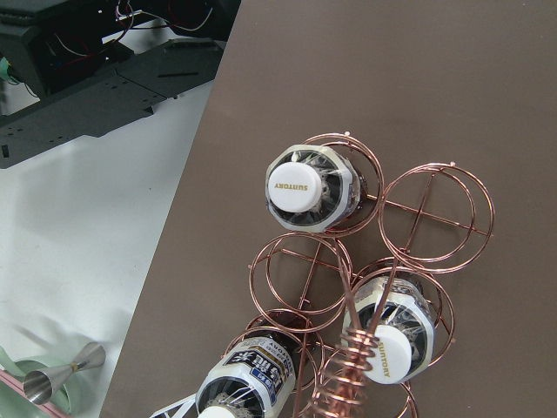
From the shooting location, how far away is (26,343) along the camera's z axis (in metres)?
0.662

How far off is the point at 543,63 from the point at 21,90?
71.6cm

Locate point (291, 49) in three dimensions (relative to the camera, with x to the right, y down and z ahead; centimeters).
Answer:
(1.3, -18.0, 44.9)

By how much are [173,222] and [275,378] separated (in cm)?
24.5

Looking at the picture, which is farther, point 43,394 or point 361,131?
point 43,394

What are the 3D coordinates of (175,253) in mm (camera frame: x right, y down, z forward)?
(-125, 51, 487)

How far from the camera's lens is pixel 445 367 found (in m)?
0.428

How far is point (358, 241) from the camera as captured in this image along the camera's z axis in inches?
17.40

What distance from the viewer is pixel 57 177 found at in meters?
0.637

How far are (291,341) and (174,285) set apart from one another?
6.83 inches

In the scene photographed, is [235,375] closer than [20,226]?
Yes

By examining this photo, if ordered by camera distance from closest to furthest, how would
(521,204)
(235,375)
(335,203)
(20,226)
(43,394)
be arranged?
1. (335,203)
2. (235,375)
3. (521,204)
4. (43,394)
5. (20,226)

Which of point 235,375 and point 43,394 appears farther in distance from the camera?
point 43,394

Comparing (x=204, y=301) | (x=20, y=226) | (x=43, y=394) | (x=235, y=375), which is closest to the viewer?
(x=235, y=375)

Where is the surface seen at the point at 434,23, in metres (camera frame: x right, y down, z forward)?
(0.161, -0.195, 0.418)

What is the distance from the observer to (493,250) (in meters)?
0.414

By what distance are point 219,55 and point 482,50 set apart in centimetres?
28.6

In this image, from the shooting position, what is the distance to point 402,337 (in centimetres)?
23.2

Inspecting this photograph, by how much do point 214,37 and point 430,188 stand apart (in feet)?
1.132

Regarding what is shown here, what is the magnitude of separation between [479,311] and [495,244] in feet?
0.235

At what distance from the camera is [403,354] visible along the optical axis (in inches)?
8.96

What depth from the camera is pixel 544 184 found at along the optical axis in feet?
1.317

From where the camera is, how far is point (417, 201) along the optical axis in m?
0.427
